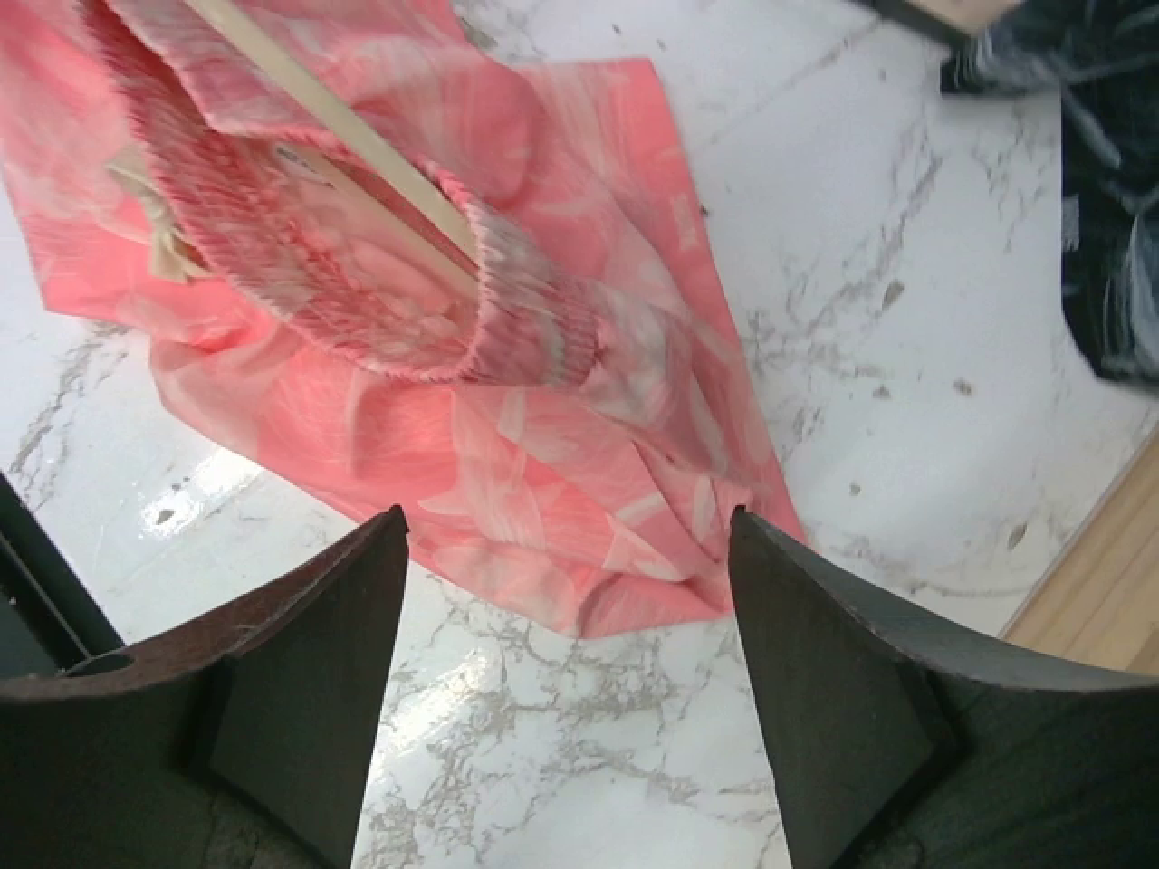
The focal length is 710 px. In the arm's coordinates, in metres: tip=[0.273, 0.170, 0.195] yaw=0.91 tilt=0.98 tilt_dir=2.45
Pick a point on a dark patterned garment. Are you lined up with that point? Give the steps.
Dark patterned garment: pixel (1092, 49)
Going straight down, the gripper lands at: (555, 527)
Offset right in the picture ≈ 0.219 m
Offset up in the picture ≈ 0.193 m
Picture right, in the arm's axes = (cos(yaw), sin(yaw)) = (cos(0.91), sin(0.91)) = (0.614, 0.790)
Picture up, in the arm's axes = (-sin(yaw), cos(yaw)) = (-0.790, 0.614)
Move = offset right * picture right + offset up * picture up = 0.219 * (0.614, 0.790) + 0.193 * (-0.790, 0.614) = (-0.018, 0.292) m
Goal = tip + move = (0.273, 0.170) + (-0.018, 0.292) = (0.255, 0.462) m
Length of the move = sqrt((-0.018)^2 + 0.292^2) = 0.293 m
Lined up (within 0.02 m)? 0.293 >= 0.02, so no
